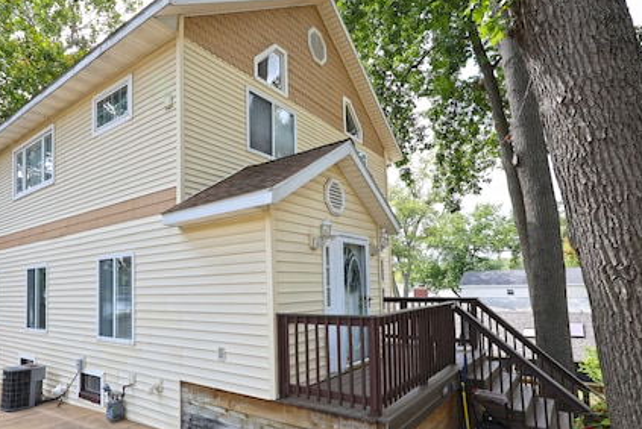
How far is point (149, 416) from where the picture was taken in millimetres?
5503

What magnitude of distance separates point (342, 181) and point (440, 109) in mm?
7686

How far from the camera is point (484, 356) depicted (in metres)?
7.04

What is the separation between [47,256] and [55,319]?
1353 mm

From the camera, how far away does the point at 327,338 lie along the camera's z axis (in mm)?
4099

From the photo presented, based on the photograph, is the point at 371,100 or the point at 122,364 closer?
the point at 122,364

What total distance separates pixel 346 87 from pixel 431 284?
90.7 feet

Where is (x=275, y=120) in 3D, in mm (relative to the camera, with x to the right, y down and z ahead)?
(-926, -1751, 7657)

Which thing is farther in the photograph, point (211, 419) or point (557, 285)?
point (557, 285)

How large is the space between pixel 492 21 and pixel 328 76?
6.43 metres

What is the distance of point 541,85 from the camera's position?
3.55 metres

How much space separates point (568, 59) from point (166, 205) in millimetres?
4812

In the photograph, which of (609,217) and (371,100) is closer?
(609,217)

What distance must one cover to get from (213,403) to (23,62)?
16.0 meters

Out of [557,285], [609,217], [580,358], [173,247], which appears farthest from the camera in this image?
[580,358]

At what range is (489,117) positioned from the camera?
1294 centimetres

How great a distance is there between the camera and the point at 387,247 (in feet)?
28.4

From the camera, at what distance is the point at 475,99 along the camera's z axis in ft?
38.6

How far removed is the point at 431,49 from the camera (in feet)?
37.3

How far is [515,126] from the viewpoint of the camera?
8229 millimetres

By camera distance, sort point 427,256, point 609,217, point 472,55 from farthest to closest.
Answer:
point 427,256
point 472,55
point 609,217

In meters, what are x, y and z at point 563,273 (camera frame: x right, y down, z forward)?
(4.55, 1.19, 8.04)

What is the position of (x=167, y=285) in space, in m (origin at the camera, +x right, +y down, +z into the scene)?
(-2.30, 1.07, 5.52)
